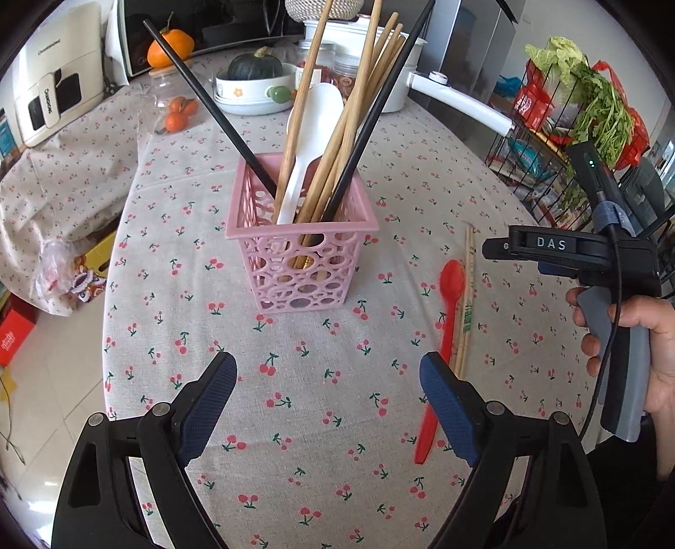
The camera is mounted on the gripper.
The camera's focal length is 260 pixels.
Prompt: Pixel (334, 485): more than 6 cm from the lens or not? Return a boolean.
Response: True

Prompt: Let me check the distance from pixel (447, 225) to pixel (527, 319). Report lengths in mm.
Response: ~147 mm.

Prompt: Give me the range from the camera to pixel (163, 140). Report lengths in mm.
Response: ~319 mm.

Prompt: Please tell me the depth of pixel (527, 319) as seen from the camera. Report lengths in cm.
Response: ~22.3 cm.

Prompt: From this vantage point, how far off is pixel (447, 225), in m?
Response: ~0.284 m.

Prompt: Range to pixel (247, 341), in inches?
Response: ~7.5 in.

